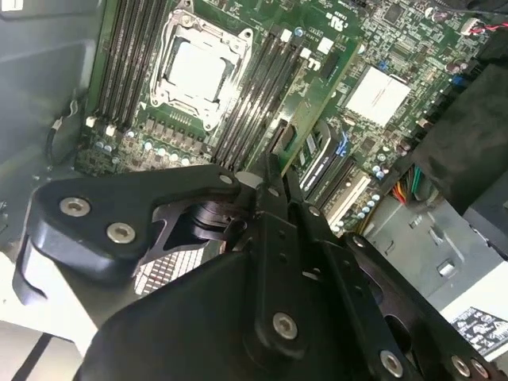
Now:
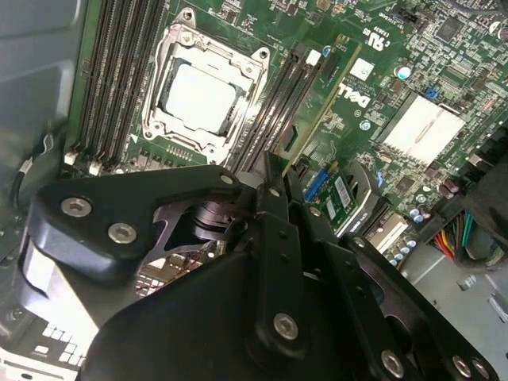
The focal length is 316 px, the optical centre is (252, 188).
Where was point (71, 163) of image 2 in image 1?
[91, 125]
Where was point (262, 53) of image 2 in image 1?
[246, 33]
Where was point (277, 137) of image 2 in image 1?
[260, 104]
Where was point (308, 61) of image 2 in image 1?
[282, 39]
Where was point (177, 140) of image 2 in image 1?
[178, 106]
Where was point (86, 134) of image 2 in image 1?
[104, 102]
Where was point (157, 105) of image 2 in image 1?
[162, 77]
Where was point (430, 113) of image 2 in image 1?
[382, 82]
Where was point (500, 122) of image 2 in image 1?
[441, 90]
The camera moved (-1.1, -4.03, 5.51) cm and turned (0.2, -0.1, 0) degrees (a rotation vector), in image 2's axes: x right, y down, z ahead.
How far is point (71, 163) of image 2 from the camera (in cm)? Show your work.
In image 1: (91, 125)
Lens distortion: small
Corrected for the turn = (91, 125) rotated by (-0.2, 0.1, 0) degrees = (92, 126)
Parallax in y = 126 − 163 = -37 px
Pixels from centre = 126 − 188 = -62 px
Depth = (focal length × move down − pixels from centre × move ahead) ÷ parallax = (316 × (-4.03) − (-62) × 5.51) ÷ (-37) = (-1273.48 − (-341.62)) ÷ (-37) = -931.86 ÷ (-37) = 25.2 cm
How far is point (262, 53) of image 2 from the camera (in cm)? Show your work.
In image 1: (246, 33)
Lens distortion: small
Corrected for the turn = (246, 33) rotated by (-0.2, 0.1, 0) degrees = (247, 34)
Parallax in y = 34 − 53 = -19 px
Pixels from centre = 34 − 188 = -154 px
Depth = (focal length × move down − pixels from centre × move ahead) ÷ parallax = (316 × (-4.03) − (-154) × 5.51) ÷ (-19) = (-1273.48 − (-848.54)) ÷ (-19) = -424.94 ÷ (-19) = 22.4 cm
